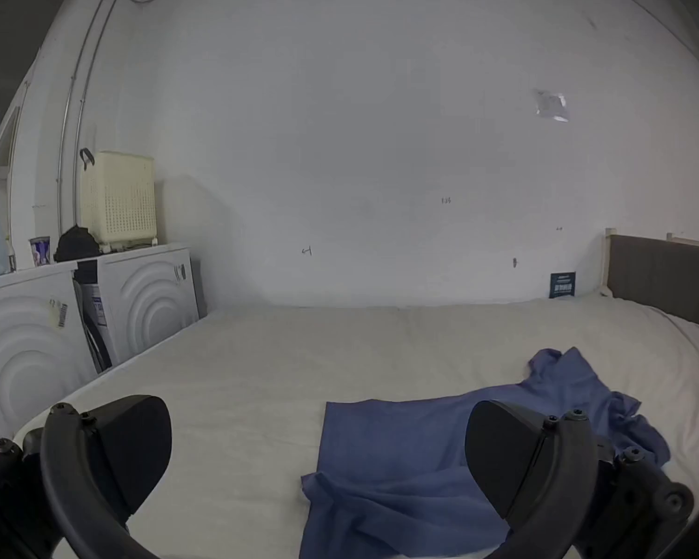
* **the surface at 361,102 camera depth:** 103.2 centimeters
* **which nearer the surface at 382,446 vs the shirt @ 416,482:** the shirt @ 416,482
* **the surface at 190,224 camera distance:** 126.3 centimeters
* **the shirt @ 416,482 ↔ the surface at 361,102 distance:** 131.4 centimeters
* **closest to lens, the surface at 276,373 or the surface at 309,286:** the surface at 276,373
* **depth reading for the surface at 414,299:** 118.1 centimeters
